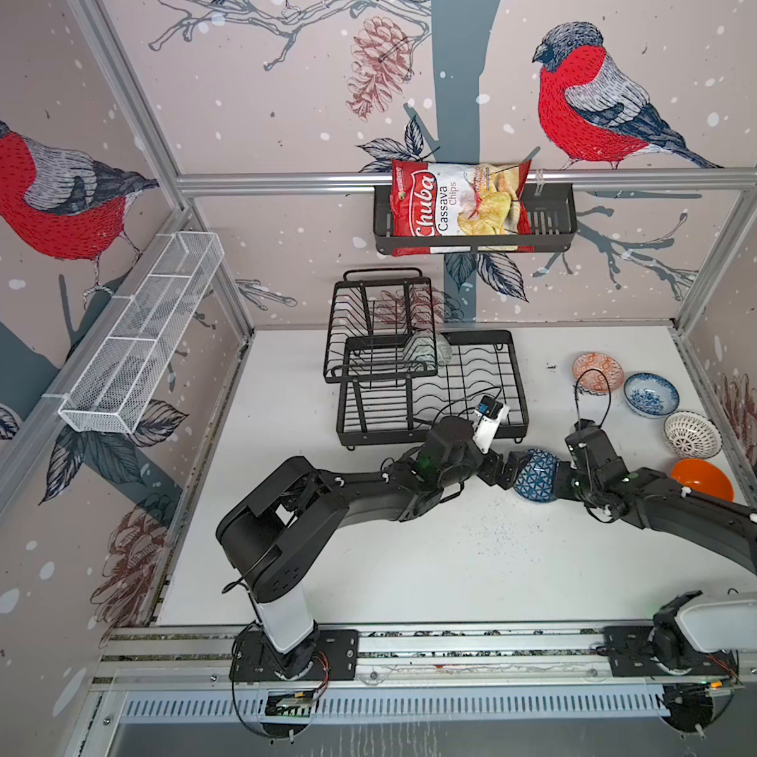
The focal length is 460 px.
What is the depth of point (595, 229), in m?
1.090
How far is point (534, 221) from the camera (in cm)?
97.3
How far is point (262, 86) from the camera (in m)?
0.843
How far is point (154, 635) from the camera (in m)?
0.777
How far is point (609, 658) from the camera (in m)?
0.733
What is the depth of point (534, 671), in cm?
73.1
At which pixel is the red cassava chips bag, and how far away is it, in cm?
(429, 200), 90.9 cm
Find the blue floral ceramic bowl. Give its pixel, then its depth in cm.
(650, 393), 107.7 cm
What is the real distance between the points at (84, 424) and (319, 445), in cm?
43.1
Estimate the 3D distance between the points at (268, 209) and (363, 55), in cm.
38.8
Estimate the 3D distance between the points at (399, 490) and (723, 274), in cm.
98.6
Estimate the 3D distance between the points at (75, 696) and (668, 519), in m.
0.909
